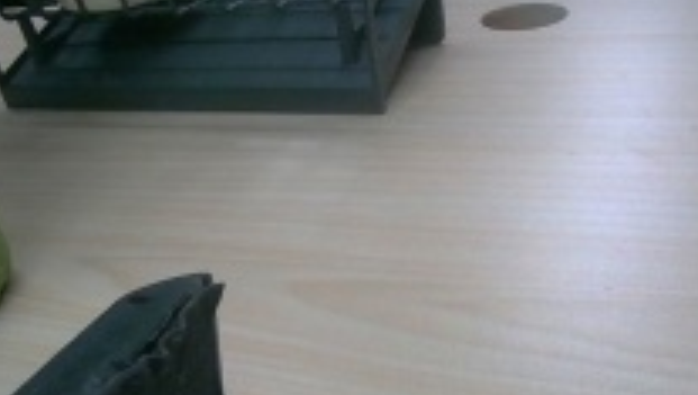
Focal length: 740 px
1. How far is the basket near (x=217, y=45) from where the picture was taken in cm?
around 38.7 cm
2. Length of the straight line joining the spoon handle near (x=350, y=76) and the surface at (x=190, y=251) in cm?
spoon handle not found
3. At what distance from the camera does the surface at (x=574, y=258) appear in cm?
around 21.5 cm
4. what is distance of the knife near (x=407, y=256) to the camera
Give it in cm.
not in the image
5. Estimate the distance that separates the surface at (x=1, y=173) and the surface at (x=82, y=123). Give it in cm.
around 5.4 cm
